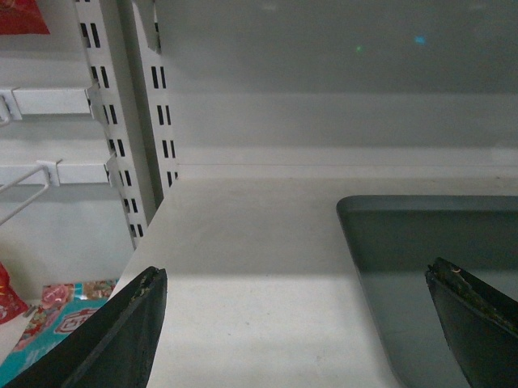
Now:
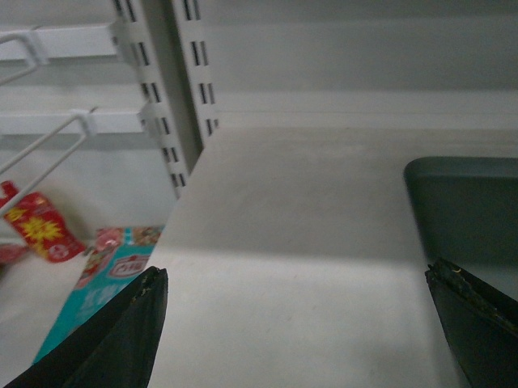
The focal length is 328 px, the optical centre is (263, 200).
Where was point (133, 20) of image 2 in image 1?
[107, 87]
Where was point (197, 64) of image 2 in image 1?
[162, 123]
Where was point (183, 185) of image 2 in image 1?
[141, 235]
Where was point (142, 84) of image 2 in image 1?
[110, 140]
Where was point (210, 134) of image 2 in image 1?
[170, 184]
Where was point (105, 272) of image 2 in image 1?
[51, 330]
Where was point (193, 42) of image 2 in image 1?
[159, 106]
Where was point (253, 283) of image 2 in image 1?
[214, 298]
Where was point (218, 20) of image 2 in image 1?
[180, 90]
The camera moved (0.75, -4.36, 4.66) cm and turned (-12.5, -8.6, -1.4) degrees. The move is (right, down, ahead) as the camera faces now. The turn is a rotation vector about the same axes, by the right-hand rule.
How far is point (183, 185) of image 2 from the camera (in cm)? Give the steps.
Same point in image 1: (141, 235)
Lens distortion: small
With the camera's turn undone = (141, 235) rotated by (12.5, 8.6, 1.4) degrees = (195, 161)
Shift in y = 161 − 185 = -24 px
Pixels from centre = 161 − 200 = -39 px
Depth = (focal length × move down − pixels from centre × move ahead) ÷ shift = (328 × (-4.36) − (-39) × 4.66) ÷ (-24) = (-1430.08 − (-181.74)) ÷ (-24) = -1248.34 ÷ (-24) = 52.0 cm
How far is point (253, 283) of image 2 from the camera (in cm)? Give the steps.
Same point in image 1: (214, 298)
Lens distortion: small
With the camera's turn undone = (214, 298) rotated by (12.5, 8.6, 1.4) degrees = (263, 222)
Shift in y = 222 − 283 = -61 px
Pixels from centre = 222 − 200 = 22 px
Depth = (focal length × move down − pixels from centre × move ahead) ÷ shift = (328 × (-4.36) − 22 × 4.66) ÷ (-61) = (-1430.08 − 102.52) ÷ (-61) = -1532.6 ÷ (-61) = 25.1 cm
